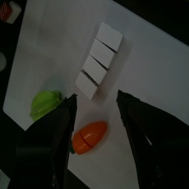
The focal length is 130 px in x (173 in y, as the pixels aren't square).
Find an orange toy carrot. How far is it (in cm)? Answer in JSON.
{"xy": [90, 136], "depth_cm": 23.6}
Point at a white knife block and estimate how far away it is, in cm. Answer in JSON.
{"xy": [99, 59], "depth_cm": 20.4}
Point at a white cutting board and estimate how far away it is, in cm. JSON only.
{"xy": [159, 69], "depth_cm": 21.5}
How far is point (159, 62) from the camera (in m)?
0.214
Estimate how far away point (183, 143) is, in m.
0.071
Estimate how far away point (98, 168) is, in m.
0.267
